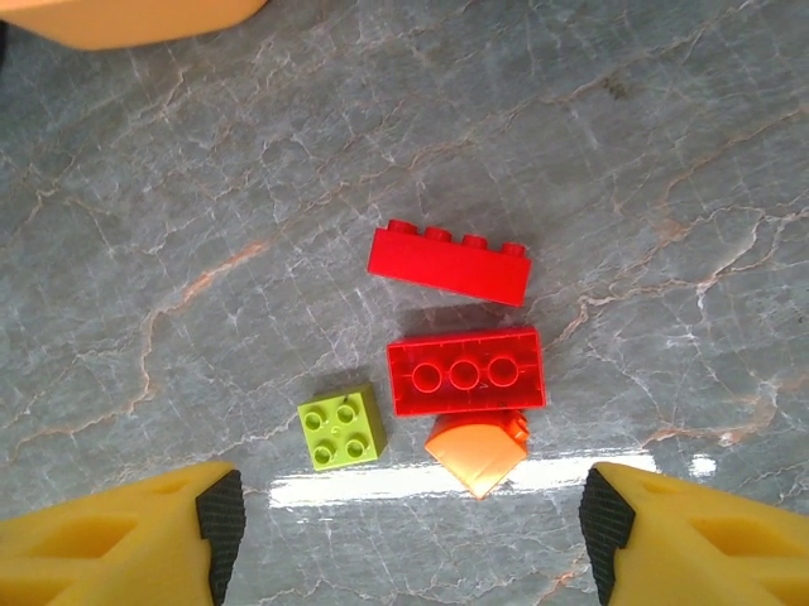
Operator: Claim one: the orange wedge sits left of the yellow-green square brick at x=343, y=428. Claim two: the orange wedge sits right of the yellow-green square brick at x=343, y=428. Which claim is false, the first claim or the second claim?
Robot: The first claim
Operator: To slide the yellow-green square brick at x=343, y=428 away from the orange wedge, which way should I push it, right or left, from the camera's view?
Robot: Left
